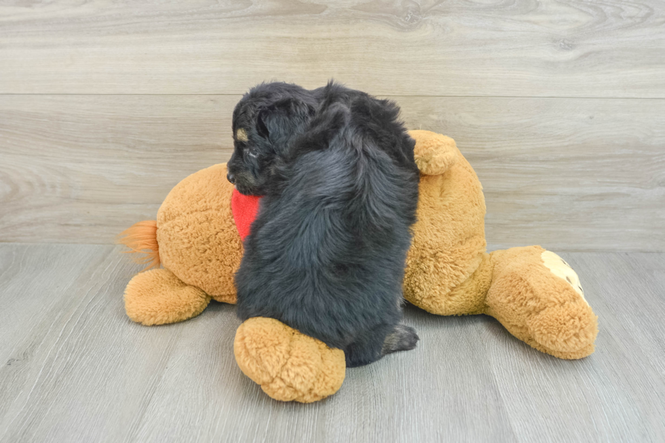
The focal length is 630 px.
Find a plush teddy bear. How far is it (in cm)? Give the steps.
Location: (429, 273)
Edge pixels: (134, 276), (579, 279)
Apparent span = √((579 − 134)² + (279 − 276)²) = 445 px
Real span ≈ 46.5 cm
Distance = focal length × real span ÷ apparent span = 630 × 46.5 ÷ 445 = 65.8 cm
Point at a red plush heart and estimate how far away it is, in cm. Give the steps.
Location: (243, 212)
Edge pixels: (243, 195), (243, 241)
Apparent span = 241 − 195 = 46 px
Real span ≈ 4.6 cm
Distance = focal length × real span ÷ apparent span = 630 × 4.6 ÷ 46 = 63.0 cm
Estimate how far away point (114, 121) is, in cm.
80.2
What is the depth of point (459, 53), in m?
0.744
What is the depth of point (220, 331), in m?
0.684
